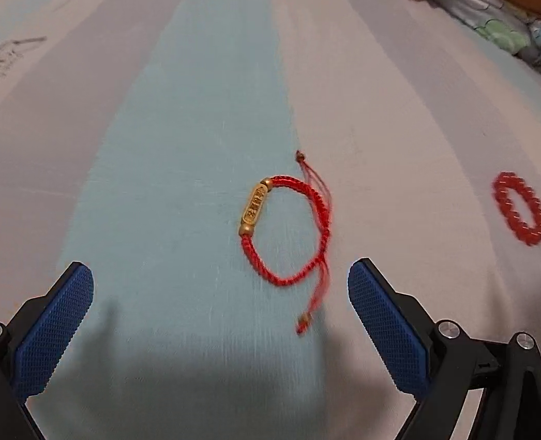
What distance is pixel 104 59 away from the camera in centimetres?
27.8

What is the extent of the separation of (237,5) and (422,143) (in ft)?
1.106

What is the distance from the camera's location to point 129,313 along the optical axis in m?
0.148

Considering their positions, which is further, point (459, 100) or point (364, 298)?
point (459, 100)

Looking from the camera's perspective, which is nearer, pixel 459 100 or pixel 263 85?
pixel 263 85

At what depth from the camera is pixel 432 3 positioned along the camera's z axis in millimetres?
573

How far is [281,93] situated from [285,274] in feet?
0.563

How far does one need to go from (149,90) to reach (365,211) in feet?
0.676

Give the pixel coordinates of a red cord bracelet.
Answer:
(287,234)

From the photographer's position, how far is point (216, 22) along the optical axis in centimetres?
35.0

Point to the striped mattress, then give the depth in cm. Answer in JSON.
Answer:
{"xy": [171, 129], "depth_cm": 22.5}

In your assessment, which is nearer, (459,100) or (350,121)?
(350,121)

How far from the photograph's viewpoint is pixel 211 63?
0.286m

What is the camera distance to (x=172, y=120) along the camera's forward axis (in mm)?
231

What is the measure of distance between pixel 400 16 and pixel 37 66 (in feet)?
1.967

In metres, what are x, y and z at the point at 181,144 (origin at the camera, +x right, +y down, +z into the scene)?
(-0.063, -0.054, 0.216)

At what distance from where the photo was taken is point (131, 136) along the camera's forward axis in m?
0.215

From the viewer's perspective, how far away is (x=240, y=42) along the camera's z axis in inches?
12.65

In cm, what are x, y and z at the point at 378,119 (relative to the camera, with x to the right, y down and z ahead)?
(10.0, -8.6, 26.5)
